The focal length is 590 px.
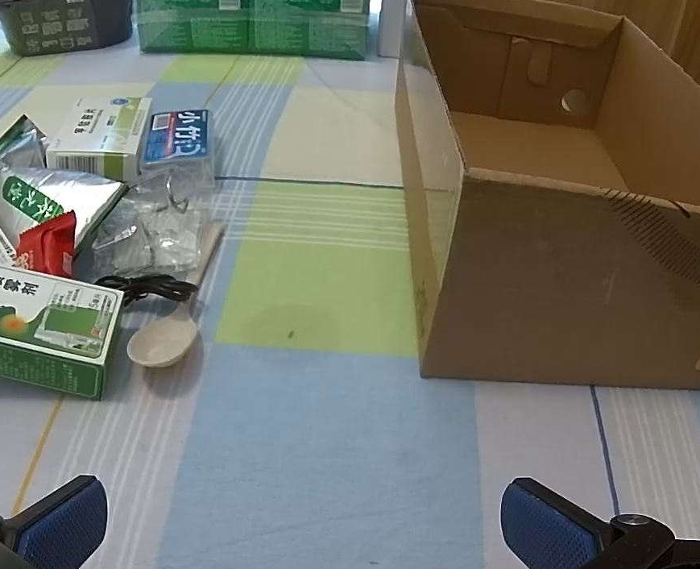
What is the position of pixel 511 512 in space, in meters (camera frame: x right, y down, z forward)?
(0.037, 0.050, 0.125)

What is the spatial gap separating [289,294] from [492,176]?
16.8 cm

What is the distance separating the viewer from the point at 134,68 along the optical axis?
2.021 feet

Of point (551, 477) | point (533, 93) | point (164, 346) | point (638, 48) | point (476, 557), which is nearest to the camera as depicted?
point (476, 557)

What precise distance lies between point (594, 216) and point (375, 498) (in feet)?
0.536

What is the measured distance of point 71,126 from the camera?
0.445 meters

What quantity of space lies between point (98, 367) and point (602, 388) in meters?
0.281

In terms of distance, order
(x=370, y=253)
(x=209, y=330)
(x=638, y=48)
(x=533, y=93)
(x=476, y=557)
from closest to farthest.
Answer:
(x=476, y=557)
(x=209, y=330)
(x=370, y=253)
(x=638, y=48)
(x=533, y=93)

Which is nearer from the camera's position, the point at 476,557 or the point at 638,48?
the point at 476,557

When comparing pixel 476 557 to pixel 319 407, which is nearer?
pixel 476 557

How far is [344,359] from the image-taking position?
0.335 meters

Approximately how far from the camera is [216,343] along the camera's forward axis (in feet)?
1.100

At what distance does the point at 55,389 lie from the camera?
0.944 ft

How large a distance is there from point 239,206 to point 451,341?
0.669 ft

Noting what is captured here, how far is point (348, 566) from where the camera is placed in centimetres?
24.3

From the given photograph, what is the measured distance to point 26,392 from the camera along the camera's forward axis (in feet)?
0.967

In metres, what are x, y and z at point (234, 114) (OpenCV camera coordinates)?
(-0.105, -0.161, 0.543)

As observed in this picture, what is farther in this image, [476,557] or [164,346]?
[164,346]

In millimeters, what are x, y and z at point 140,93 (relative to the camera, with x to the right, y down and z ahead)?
(-211, -200, 572)

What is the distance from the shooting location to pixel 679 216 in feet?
0.813

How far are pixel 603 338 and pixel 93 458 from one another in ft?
0.892

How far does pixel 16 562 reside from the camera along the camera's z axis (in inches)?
2.63

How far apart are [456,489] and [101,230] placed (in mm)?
262
